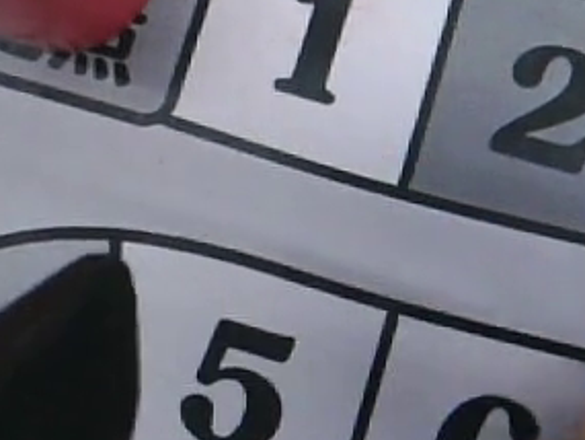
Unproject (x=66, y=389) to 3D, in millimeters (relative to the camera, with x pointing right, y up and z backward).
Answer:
(-21, -16, -105)

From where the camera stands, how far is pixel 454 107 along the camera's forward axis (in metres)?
0.193

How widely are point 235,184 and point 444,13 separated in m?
0.052

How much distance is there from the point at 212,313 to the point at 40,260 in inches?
1.37

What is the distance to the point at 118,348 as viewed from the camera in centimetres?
11.8

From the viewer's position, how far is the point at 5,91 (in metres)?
0.205

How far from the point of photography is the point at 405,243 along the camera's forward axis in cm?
19.5

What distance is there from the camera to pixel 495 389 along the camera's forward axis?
19.4 centimetres

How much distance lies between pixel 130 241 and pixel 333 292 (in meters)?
0.040

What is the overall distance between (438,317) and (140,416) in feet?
0.194

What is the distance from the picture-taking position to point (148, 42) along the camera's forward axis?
0.657 feet

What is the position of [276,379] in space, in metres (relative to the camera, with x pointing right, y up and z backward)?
(-0.003, -0.030, -0.200)

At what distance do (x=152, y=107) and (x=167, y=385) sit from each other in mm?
53

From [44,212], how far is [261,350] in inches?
1.96

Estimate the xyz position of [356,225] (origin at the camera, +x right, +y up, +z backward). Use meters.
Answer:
(0.012, -0.001, -0.196)

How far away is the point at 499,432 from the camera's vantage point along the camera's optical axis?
195mm

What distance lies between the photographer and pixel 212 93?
0.653ft

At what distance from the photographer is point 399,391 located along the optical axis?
197 millimetres
